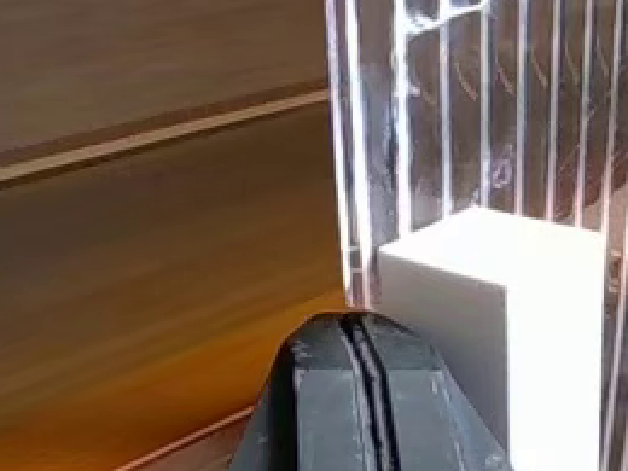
[request] How far back from the lens is point column 588, row 385? Roughly is fine.
[reply] Roughly 11 cm.
[request] depth from camera for point column 440, row 278
Roughly is fine.
[reply] Roughly 10 cm.
[request] camera-to-point column 549, row 373 minus camera-to-point column 271, row 448? Roughly is fine.
[reply] Roughly 2 cm.
[request] What is the true 3D distance from point column 271, row 448 to point column 549, row 373? Roughly is fine.
[reply] Roughly 4 cm.
[request] Give me the depth of point column 539, row 286. Roughly is fine.
[reply] Roughly 10 cm.
[request] Camera-to-point column 382, row 73 range? Roughly is fine.
[reply] Roughly 11 cm.
[request] I'd like the distance from the camera to point column 310, row 392. Roughly is fine.
[reply] Roughly 8 cm.
[request] Point column 382, row 73 to point column 310, row 392, how far? Roughly is fine.
[reply] Roughly 4 cm.
